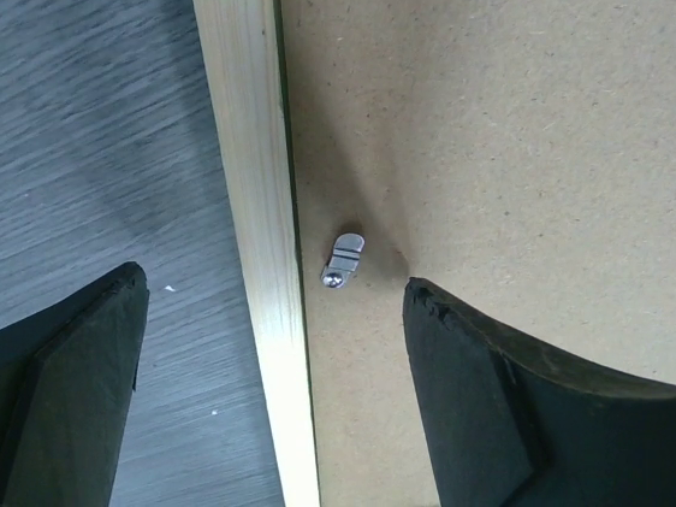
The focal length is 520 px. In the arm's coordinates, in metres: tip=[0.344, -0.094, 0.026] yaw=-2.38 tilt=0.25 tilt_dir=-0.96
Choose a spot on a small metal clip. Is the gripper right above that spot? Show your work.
Small metal clip: at (348, 247)
Where the gripper would land: (275, 283)
Error right in the picture ≈ 0.022 m
Error up in the picture ≈ 0.008 m
Picture right, in the arm's axes = (cos(yaw), sin(yaw)) = (cos(-2.38), sin(-2.38)) = (-0.724, -0.690)
Picture up, in the arm's axes = (-sin(yaw), cos(yaw)) = (0.690, -0.724)
Move = error right × picture right + error up × picture up = 0.022 × (-0.724, -0.690) + 0.008 × (0.690, -0.724) = (-0.010, -0.021) m
New position = tip + move = (0.344, -0.094) + (-0.010, -0.021) = (0.334, -0.115) m
Distance to move = √((-0.010)² + (-0.021)²) = 0.023 m
Lined up (within 0.02 m)? 0.023 ≥ 0.02, so no
